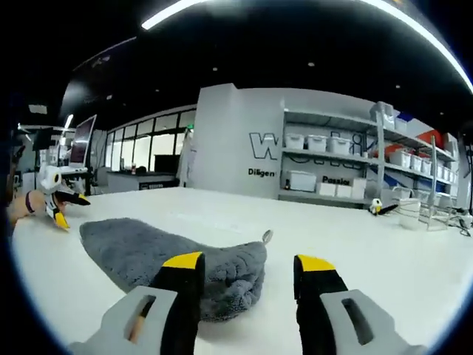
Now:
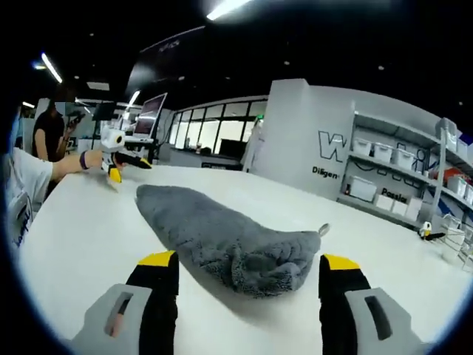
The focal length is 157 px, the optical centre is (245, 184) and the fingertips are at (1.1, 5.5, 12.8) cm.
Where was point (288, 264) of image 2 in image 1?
[237, 283]
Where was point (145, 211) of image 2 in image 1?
[92, 252]
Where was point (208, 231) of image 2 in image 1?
[154, 264]
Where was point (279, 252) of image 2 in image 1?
[225, 274]
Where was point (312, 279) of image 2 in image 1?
[269, 289]
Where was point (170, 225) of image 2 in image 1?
[118, 265]
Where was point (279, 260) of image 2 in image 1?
[228, 281]
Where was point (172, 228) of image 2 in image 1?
[120, 268]
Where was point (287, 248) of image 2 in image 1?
[231, 267]
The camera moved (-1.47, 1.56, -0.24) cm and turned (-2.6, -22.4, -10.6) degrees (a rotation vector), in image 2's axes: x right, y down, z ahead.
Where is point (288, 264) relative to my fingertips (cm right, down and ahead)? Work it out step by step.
Same point in image 1: (237, 283)
Lens distortion: too large to triangulate
Depth by eye ≈ 14.4 cm
Right of the camera ≈ 4.6 cm
Down from the camera ≈ 8.3 cm
From the fingertips = (right, down, depth) - fingertips = (4.6, 8.3, 14.4) - (1.1, 5.5, 12.8) = (3.5, 2.8, 1.6) cm
Is that point where the fingertips would close? no
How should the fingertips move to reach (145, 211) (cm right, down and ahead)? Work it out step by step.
Same point in image 1: (92, 252)
Lens distortion: too large to triangulate
Depth by eye ≈ 24.5 cm
Right of the camera ≈ -18.3 cm
Down from the camera ≈ 4.9 cm
From the fingertips = (right, down, depth) - fingertips = (-18.3, 4.9, 24.5) - (1.1, 5.5, 12.8) = (-19.4, -0.6, 11.7) cm
Is that point where the fingertips would close? no
